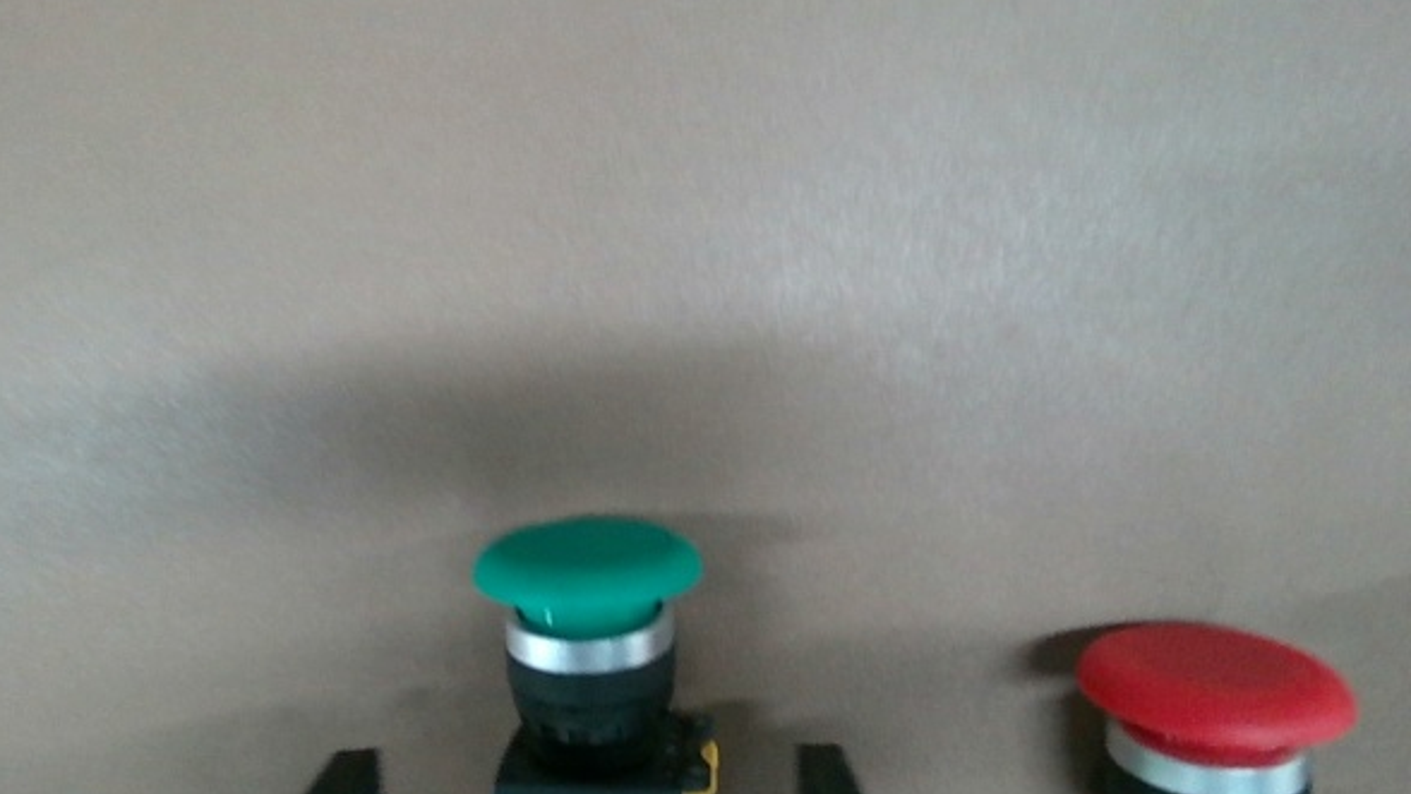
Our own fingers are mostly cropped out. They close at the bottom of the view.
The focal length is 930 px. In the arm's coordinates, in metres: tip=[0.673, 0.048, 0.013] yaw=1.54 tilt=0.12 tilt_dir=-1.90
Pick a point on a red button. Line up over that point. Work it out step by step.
Red button: pixel (1213, 752)
Where the gripper would land: (587, 780)
Error right in the image ≈ 0.101 m
Error up in the image ≈ 0.012 m
Image right, in the arm's axes = (cos(yaw), sin(yaw)) = (cos(1.54), sin(1.54)) = (0.031, 1.000)
Image up, in the arm's axes = (-sin(yaw), cos(yaw)) = (-1.000, 0.031)
Move = error right · image right + error up · image up = 0.101 · (0.031, 1.000) + 0.012 · (-1.000, 0.031) = (-0.009, 0.101) m
Target = tip + move = (0.673, 0.048) + (-0.009, 0.101) = (0.664, 0.149) m
Distance to move = √((-0.009)² + 0.101²) = 0.101 m
Lined up already (within 0.02 m)? 0.101 ≥ 0.02, so no
